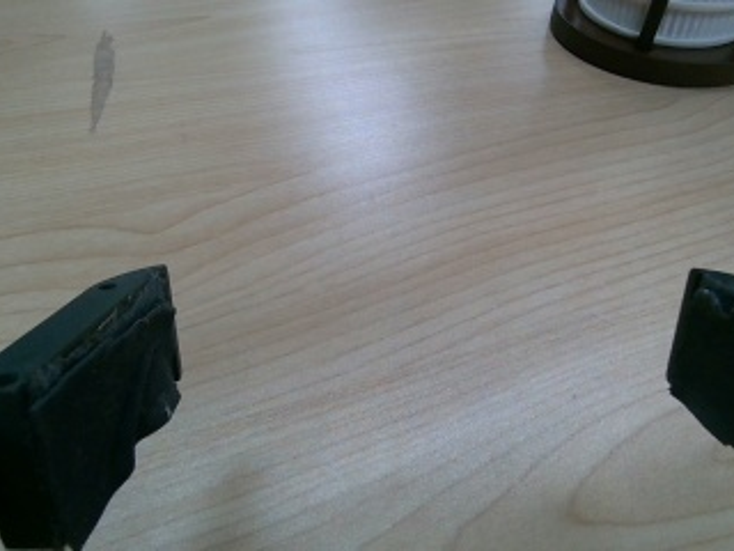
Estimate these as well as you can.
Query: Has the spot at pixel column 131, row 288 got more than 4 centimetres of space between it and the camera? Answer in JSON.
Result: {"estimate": true}
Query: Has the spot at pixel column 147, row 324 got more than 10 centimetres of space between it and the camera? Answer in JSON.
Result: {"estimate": false}
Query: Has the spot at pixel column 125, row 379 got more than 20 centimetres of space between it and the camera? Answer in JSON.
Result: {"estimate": false}
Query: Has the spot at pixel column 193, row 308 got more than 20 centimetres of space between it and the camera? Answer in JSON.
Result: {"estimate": false}
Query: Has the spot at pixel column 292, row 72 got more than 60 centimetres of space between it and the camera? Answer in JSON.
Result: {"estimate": false}
